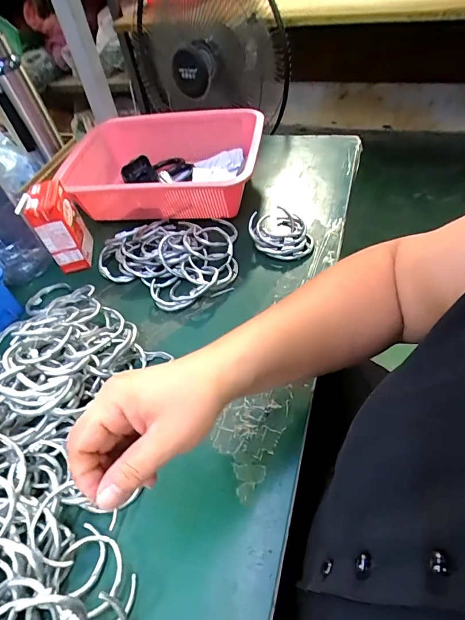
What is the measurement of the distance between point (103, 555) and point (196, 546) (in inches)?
3.00

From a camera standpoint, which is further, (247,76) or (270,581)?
(247,76)

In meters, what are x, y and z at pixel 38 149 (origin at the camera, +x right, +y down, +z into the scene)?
(-0.333, -0.276, 0.663)

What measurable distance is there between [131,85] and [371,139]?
1193 mm

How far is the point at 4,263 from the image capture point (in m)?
0.532

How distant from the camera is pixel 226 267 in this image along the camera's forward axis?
0.501m

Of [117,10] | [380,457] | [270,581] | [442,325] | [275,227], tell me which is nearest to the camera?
[380,457]

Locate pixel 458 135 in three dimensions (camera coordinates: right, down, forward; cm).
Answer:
(106.7, -82.3, 181.5)

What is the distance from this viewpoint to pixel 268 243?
512 millimetres

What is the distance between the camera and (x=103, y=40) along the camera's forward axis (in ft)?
4.995

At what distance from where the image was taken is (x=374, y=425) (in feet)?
0.771

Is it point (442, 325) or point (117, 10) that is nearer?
point (442, 325)

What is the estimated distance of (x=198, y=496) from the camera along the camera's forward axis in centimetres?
33.5

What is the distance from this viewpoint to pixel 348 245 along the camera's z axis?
5.571 ft

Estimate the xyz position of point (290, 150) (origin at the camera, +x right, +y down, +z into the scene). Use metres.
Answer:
(0.102, -0.279, 0.675)

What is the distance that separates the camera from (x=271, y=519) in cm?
31.7

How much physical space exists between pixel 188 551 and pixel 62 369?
20.0cm

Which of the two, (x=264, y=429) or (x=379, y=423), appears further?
(x=264, y=429)

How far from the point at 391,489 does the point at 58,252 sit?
485 millimetres

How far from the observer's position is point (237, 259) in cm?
51.6

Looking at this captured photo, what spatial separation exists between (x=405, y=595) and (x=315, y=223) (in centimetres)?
46.2

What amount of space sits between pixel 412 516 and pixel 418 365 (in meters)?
0.086

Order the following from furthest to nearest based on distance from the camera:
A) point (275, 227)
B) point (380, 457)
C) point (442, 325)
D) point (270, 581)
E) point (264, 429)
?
1. point (275, 227)
2. point (264, 429)
3. point (270, 581)
4. point (442, 325)
5. point (380, 457)
